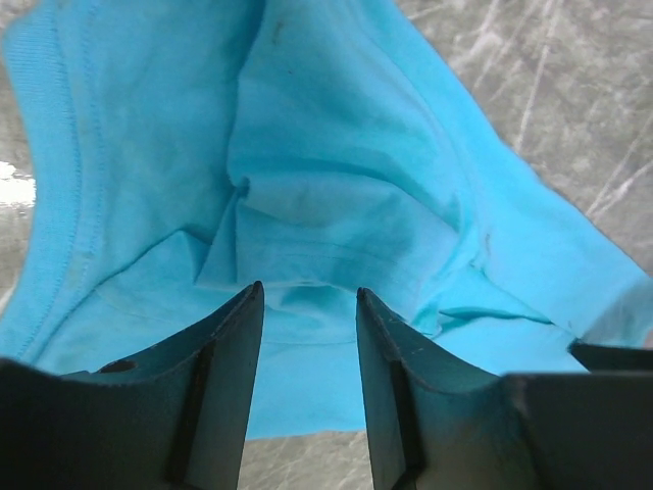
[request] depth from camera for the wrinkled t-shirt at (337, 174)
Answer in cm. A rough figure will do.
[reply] Around 19 cm.
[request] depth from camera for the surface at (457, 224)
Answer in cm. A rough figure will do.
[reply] Around 24 cm.
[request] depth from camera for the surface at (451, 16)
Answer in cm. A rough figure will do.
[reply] Around 18 cm.
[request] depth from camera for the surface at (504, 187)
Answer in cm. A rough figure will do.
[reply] Around 25 cm.
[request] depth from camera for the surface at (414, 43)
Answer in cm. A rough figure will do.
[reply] Around 18 cm.
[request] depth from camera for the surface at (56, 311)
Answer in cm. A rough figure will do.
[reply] Around 17 cm.
